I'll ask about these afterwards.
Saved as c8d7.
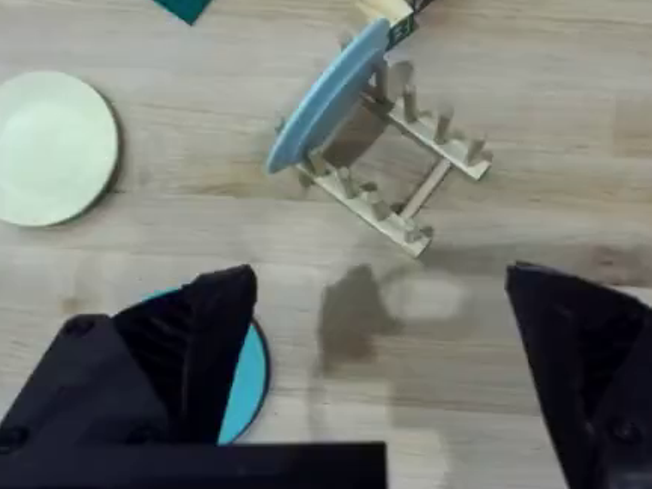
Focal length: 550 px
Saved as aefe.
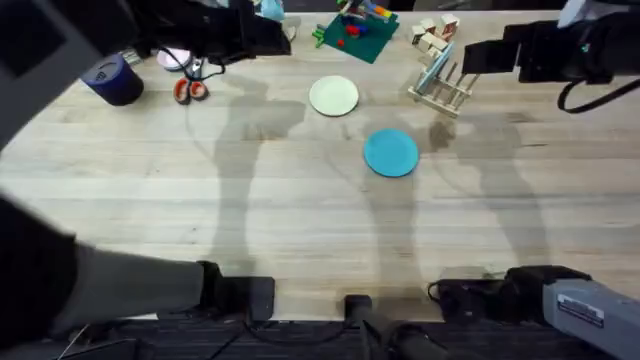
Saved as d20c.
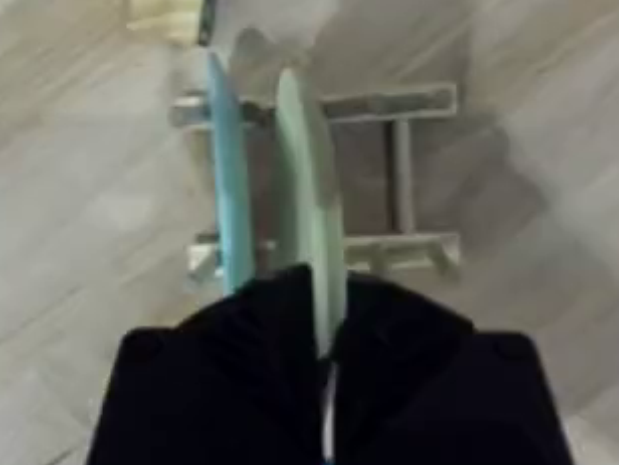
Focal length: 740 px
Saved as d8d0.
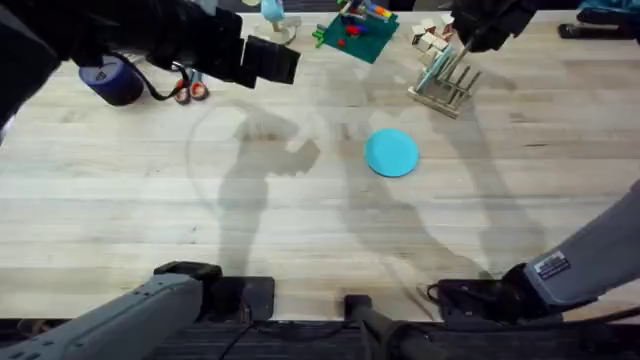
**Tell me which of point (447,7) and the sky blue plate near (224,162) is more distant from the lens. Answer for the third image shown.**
point (447,7)

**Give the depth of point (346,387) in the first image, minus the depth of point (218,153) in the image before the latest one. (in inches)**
5.5 inches

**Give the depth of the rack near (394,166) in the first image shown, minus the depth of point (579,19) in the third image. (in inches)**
2.3 inches

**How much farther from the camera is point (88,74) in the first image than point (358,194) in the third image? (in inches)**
3.2 inches

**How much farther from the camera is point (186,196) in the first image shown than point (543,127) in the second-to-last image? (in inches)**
2.7 inches

